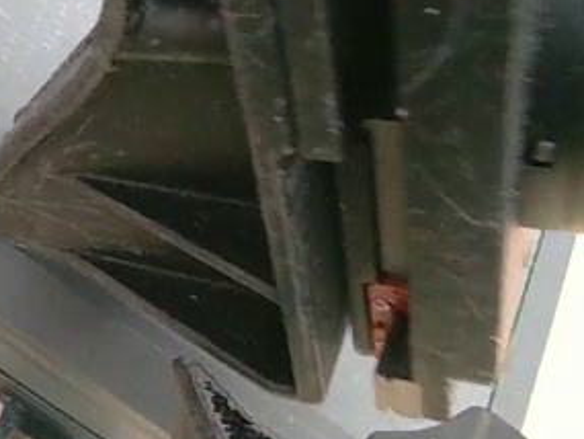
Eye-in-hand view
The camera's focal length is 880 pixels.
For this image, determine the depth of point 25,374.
19.9 cm, roughly.
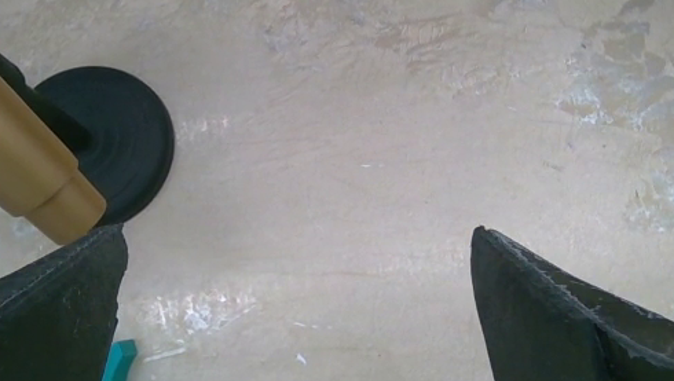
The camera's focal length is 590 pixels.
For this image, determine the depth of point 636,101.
38.9 cm, roughly.
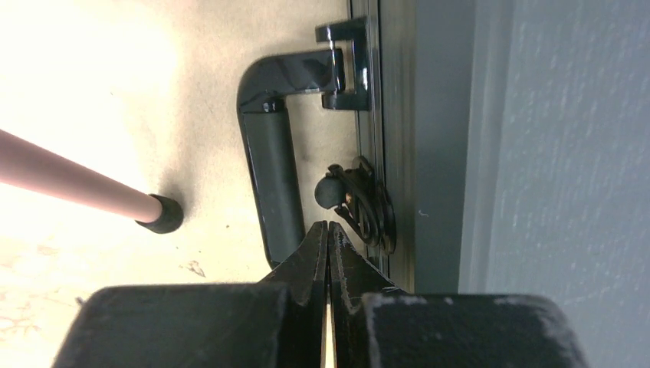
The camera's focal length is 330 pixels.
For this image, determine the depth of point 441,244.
10.8 cm, roughly.
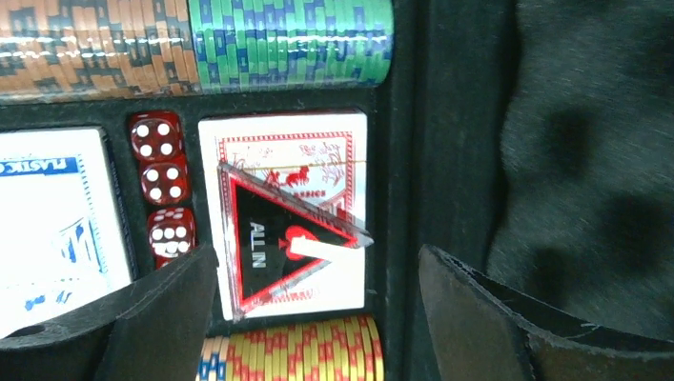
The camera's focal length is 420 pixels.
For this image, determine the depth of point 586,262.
14.0 cm, roughly.
